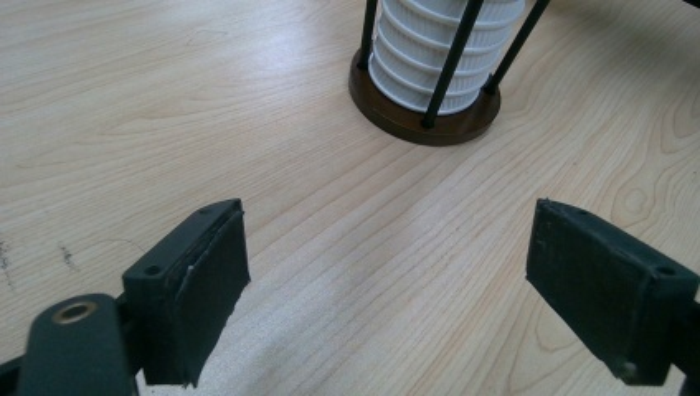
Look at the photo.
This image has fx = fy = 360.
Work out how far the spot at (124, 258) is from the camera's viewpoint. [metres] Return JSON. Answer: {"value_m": 0.163}
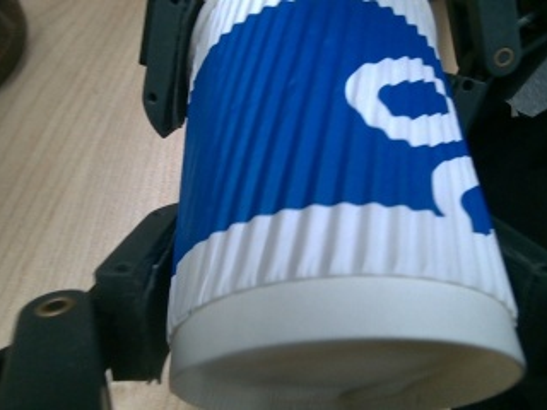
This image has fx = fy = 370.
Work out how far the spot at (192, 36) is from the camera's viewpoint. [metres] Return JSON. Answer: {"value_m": 0.098}
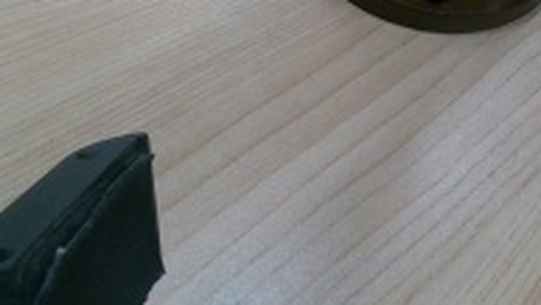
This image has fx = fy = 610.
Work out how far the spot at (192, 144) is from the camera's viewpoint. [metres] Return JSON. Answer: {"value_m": 0.191}
